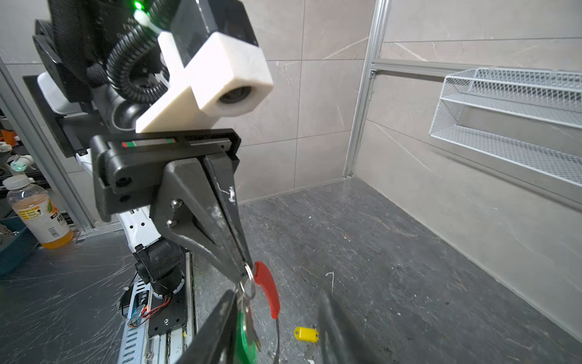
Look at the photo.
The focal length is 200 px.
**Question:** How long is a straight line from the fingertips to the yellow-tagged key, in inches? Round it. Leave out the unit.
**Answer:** 16

